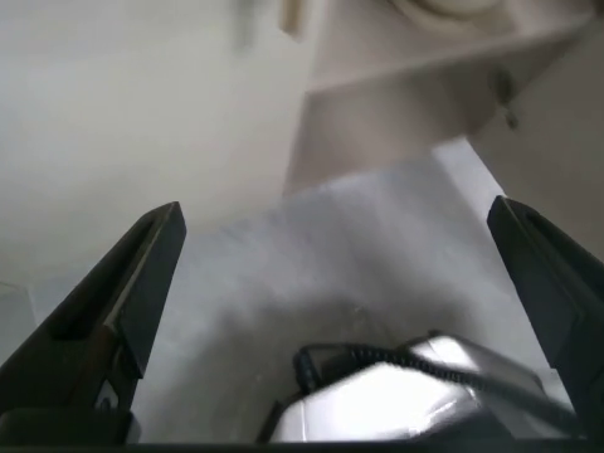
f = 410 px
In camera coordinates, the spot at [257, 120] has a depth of 14.3 inches.
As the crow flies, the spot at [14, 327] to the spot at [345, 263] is 21.6 inches.
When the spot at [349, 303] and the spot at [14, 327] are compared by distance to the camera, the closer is the spot at [14, 327].
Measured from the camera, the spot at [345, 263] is 31.2 inches away.
